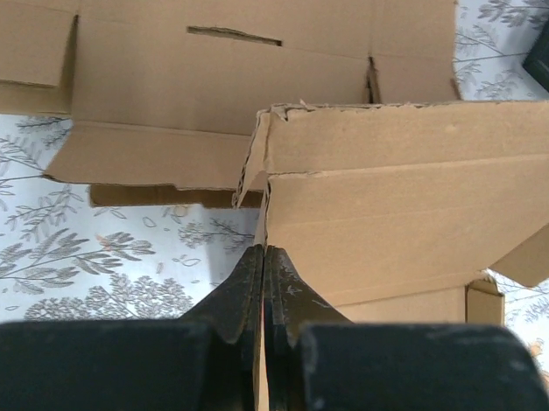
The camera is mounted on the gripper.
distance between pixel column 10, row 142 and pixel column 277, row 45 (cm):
17.4
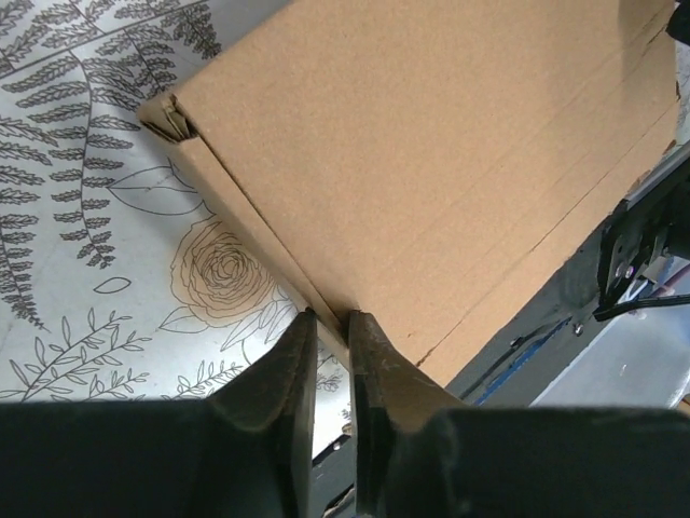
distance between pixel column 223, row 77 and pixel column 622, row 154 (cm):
19.1
